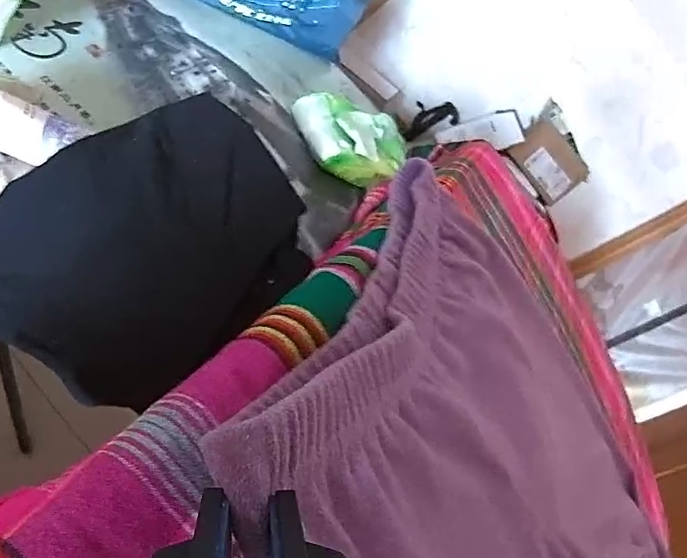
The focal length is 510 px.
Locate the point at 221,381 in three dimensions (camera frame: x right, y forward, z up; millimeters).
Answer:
(-40, 165, -34)

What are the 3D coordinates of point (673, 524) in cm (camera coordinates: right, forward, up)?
(106.3, 122.9, -67.5)

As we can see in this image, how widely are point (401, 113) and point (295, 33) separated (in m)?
0.899

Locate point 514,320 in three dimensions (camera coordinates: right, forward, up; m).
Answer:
(0.121, 0.351, -0.026)

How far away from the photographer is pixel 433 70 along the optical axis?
143.2 cm

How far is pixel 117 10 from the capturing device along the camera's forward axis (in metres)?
0.429

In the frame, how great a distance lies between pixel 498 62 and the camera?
135.3 cm

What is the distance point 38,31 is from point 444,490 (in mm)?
438

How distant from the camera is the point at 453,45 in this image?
1.378 meters

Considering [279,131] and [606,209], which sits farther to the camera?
[606,209]

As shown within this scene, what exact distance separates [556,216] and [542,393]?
1.263 metres

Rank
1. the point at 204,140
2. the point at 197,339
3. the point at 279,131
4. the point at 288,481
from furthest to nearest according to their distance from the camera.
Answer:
the point at 279,131, the point at 204,140, the point at 197,339, the point at 288,481

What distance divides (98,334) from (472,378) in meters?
0.201

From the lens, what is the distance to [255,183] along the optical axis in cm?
37.5

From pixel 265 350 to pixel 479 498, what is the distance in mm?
125

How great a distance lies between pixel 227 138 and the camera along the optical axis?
36.8cm

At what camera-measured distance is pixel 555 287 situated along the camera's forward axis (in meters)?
0.586

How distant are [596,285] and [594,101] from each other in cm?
71.5

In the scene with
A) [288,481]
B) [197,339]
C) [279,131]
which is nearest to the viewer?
[288,481]

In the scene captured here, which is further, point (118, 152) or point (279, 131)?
point (279, 131)

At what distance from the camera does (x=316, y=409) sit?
153 mm

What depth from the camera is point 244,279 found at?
336 mm

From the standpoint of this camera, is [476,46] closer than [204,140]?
No
